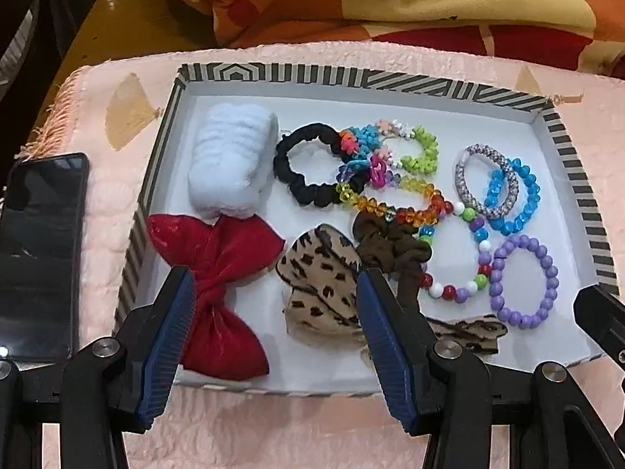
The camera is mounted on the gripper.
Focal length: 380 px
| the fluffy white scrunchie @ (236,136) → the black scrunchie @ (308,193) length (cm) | 5.9 |
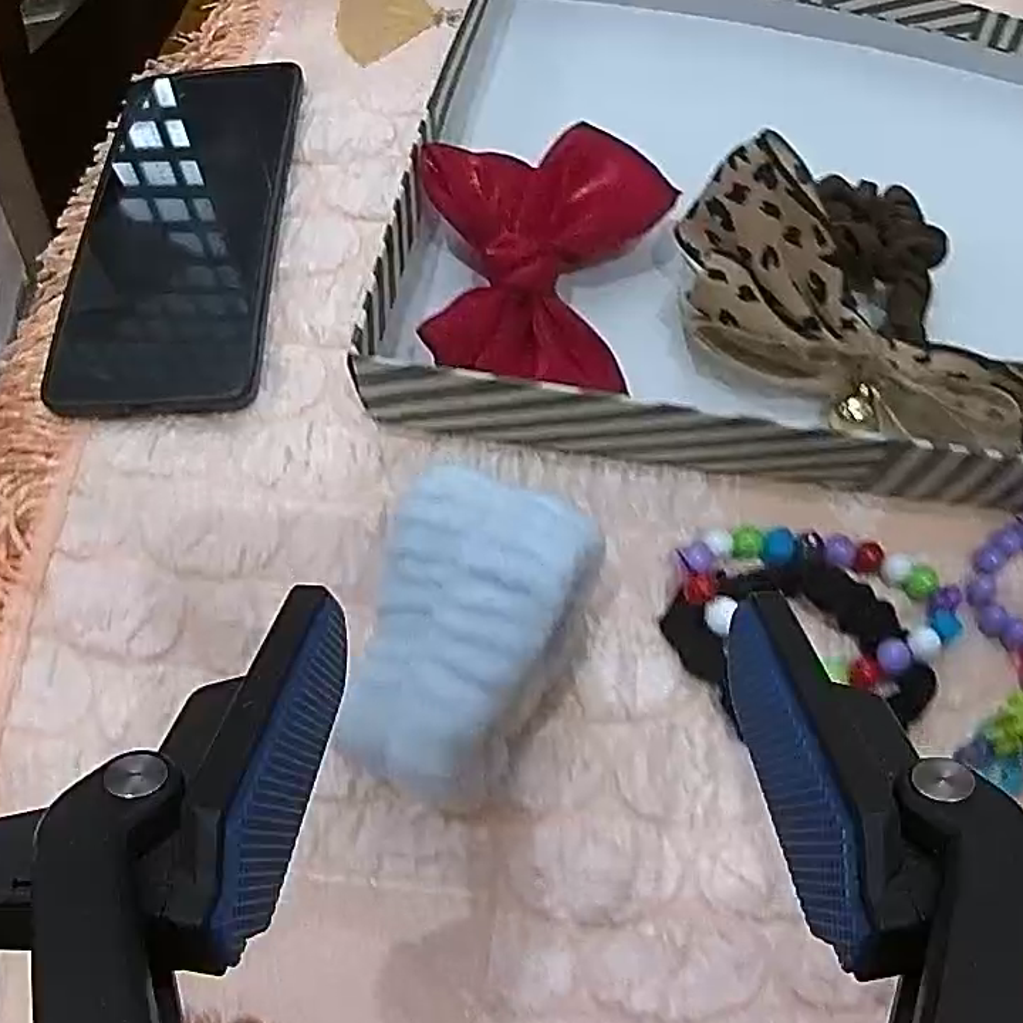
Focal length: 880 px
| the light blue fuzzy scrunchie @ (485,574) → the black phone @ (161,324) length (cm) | 14.6 |
